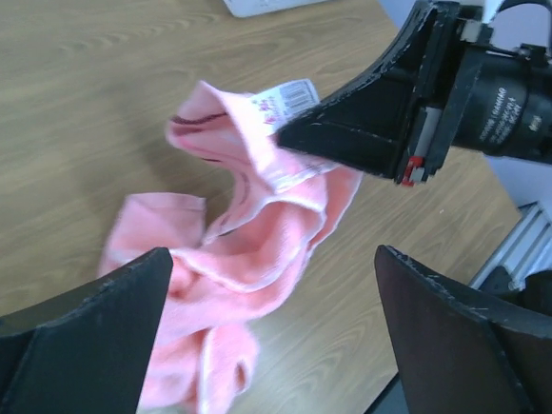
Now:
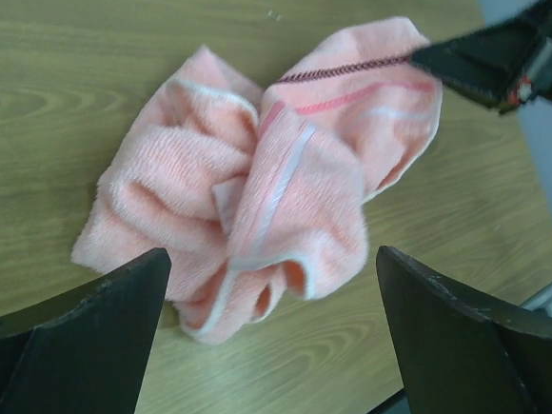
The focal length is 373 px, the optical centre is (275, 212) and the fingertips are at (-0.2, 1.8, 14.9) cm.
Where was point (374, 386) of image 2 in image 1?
[360, 395]
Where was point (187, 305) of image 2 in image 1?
[186, 402]
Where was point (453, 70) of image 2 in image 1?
[332, 149]
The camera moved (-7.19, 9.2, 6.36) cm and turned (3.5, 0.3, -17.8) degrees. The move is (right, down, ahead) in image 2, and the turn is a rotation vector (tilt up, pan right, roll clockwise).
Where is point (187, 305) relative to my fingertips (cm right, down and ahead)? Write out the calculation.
Same point in image 1: (186, 402)
Lens distortion: small
Corrected for the turn = (186, 402) rotated by (-3.5, -0.3, 17.8) degrees = (122, 393)
Shift in y = 393 − 305 = 88 px
Pixels from centre = 393 − 212 = 181 px
Depth = (focal length × move down − pixels from centre × move ahead) ÷ shift = (373 × 9.2 − 181 × 6.36) ÷ 88 = (3431.6 − 1151.16) ÷ 88 = 2280.44 ÷ 88 = 25.9 cm
Right of the camera = (x − centre x) × depth ÷ focal length = (187 − 275) × 25.9 ÷ 373 = -6.1 cm
Down from the camera = (y − centre y) × depth ÷ focal length = (305 − 212) × 25.9 ÷ 373 = 6.5 cm
Offset = (right, down, depth) − fingertips = (-6.1, 6.5, 25.9) − (-0.2, 1.8, 14.9) = (-5.9, 4.7, 11.0) cm
Between the fingers? no
